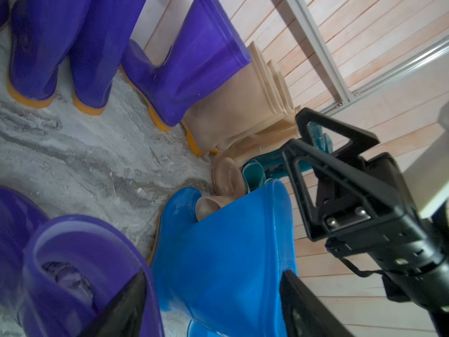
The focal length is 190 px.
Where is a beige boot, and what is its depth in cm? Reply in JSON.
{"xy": [245, 104], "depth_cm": 41.6}
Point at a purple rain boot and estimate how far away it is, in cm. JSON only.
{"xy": [208, 55], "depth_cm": 34.4}
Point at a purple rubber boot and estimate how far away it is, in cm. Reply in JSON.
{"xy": [47, 22], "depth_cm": 20.0}
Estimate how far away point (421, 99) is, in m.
0.616
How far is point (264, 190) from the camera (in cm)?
23.9
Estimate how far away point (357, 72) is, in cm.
67.3
